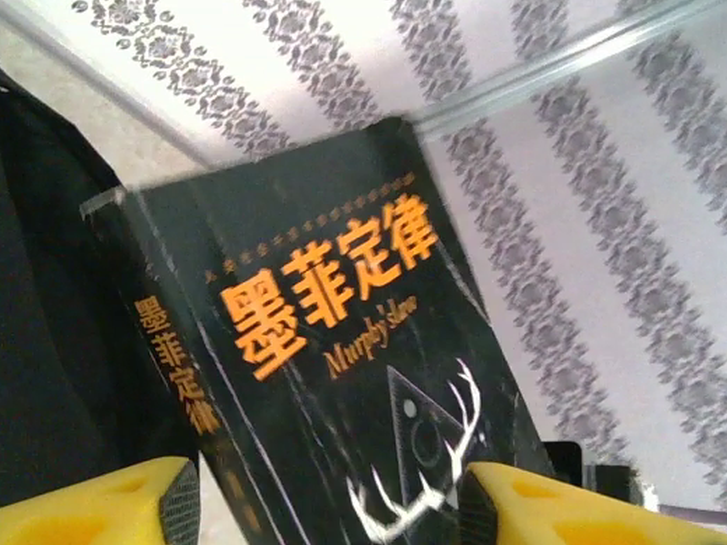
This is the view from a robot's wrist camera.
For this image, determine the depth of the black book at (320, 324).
17.4 centimeters
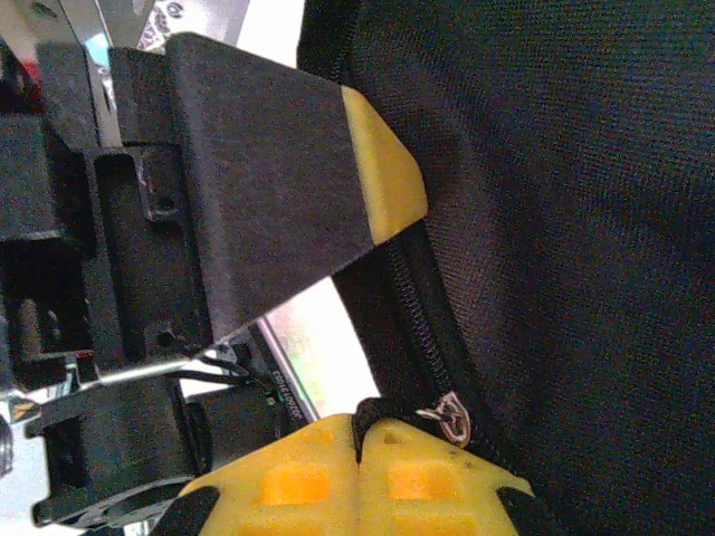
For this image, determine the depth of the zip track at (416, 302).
12.5 centimeters
